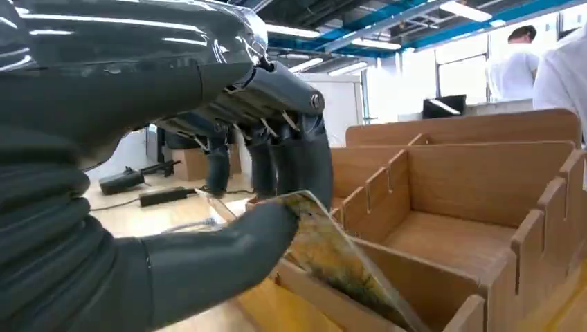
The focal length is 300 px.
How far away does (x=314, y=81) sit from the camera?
22.51 inches

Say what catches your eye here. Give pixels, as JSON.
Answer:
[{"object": "yellow-green patterned card", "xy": [335, 265]}]
